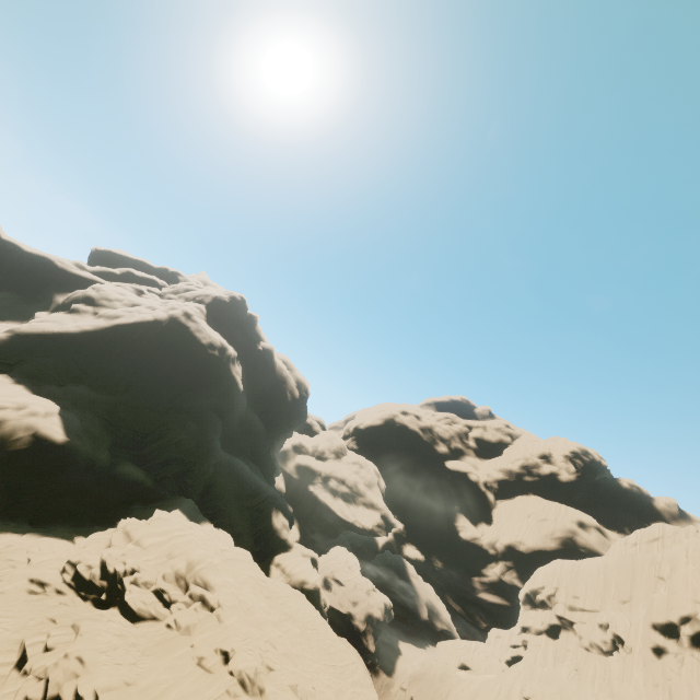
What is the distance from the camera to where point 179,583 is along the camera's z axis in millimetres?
20859

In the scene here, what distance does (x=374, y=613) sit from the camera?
55.1 metres

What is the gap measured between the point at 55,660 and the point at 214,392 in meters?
32.2

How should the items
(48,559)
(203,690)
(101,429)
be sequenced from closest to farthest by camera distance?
(203,690), (48,559), (101,429)

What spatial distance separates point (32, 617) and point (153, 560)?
5938 mm

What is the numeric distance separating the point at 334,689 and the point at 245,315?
53485 mm

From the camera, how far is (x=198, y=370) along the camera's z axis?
42.4 metres

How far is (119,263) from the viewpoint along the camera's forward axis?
208 feet

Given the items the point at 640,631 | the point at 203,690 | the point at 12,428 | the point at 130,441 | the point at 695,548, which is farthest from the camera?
the point at 695,548

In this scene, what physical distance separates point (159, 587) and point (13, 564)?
311 inches

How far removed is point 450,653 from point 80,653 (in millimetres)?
58385

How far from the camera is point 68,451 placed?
27188 mm

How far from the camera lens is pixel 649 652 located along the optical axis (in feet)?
128

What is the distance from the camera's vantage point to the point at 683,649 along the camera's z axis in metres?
37.1

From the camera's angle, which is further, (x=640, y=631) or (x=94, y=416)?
(x=640, y=631)

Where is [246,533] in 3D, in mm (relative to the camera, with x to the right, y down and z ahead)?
(-12375, 21935, 41906)

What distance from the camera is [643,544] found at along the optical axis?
5753 cm

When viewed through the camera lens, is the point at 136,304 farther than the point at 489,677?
No

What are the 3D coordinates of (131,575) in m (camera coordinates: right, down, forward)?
(-12.43, 12.87, 19.94)

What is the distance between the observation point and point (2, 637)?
1468cm

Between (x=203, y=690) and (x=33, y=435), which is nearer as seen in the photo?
(x=203, y=690)

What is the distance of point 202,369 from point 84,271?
75.2 ft

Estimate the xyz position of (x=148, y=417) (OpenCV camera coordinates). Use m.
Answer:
(-21.82, 7.27, 37.84)
